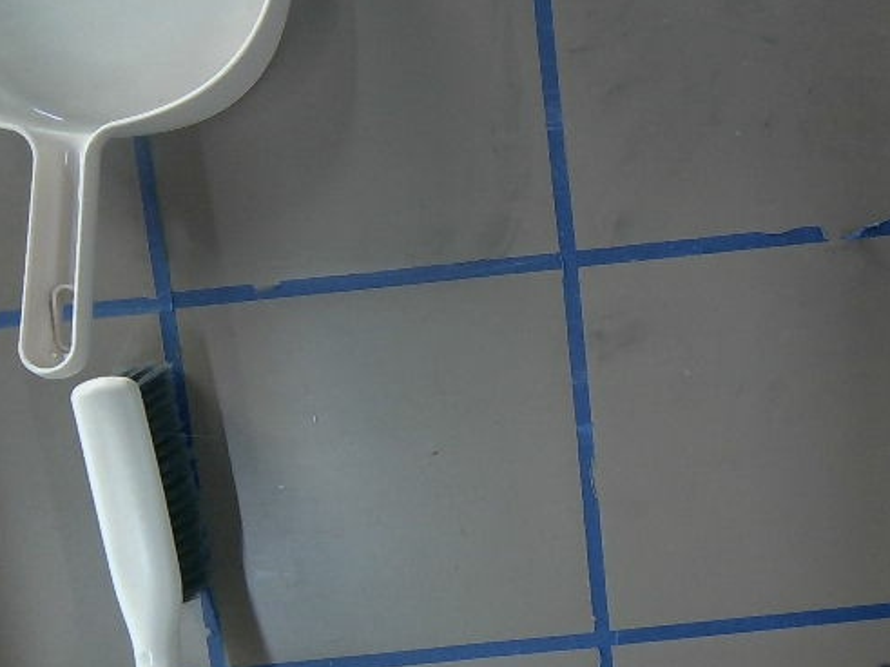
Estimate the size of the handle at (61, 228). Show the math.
Physical size ≈ 13.0 cm
Edges: (54, 378), (66, 135)
Size in the image = √((66 − 54)² + (378 − 135)²) = 243 px
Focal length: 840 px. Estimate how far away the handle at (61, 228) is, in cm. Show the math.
Depth = focal length × physical size ÷ size in the image = 840 × 13.0 ÷ 243 = 44.9 cm
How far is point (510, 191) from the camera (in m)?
0.496
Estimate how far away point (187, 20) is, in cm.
48.3
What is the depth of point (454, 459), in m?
0.516
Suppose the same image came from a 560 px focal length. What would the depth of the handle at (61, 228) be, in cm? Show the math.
Depth = focal length × physical size ÷ size in the image = 560 × 13.0 ÷ 243 = 30.0 cm
